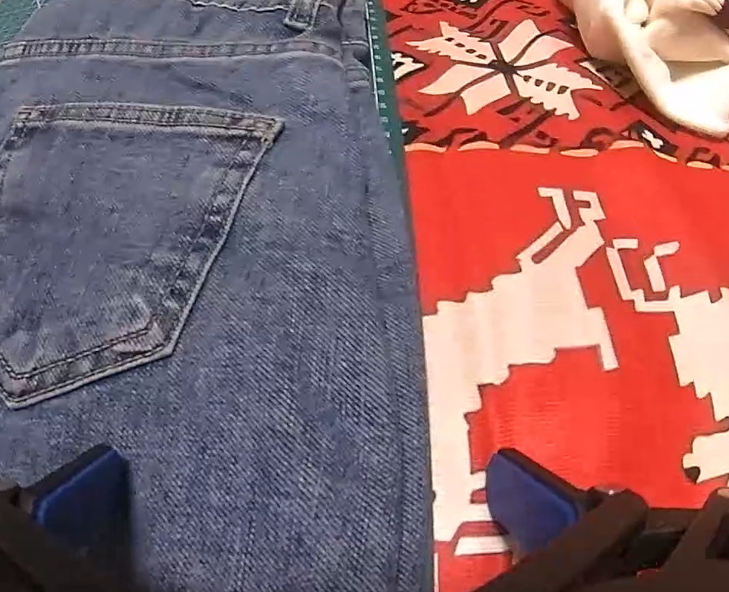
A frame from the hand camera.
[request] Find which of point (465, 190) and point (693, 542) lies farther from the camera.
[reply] Point (465, 190) sits farther back.
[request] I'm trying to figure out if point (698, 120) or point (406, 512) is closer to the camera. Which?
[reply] Point (406, 512).
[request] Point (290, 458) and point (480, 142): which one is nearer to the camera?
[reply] It looks like point (290, 458) is nearer.
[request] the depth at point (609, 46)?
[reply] I'd say 25.0 cm.
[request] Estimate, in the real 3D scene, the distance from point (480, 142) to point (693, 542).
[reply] Around 19.4 cm, point to point.
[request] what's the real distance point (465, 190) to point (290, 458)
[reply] My estimate is 12.5 cm.
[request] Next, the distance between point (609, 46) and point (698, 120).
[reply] The distance is about 5.8 cm.
